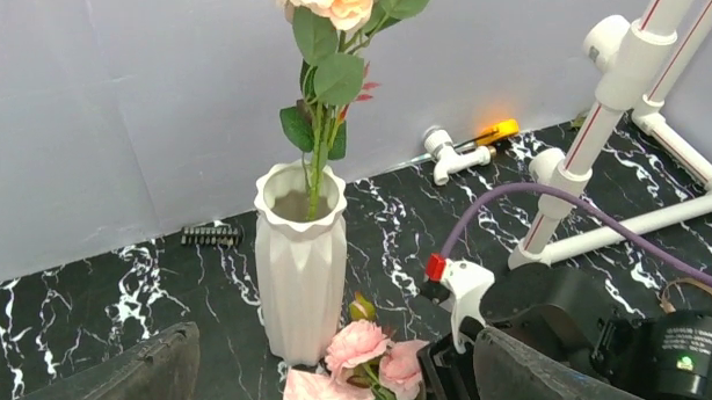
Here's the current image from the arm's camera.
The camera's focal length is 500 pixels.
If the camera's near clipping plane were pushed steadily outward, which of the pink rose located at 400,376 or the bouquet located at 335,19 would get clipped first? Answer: The bouquet
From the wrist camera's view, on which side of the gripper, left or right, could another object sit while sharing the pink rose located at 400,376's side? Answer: Right
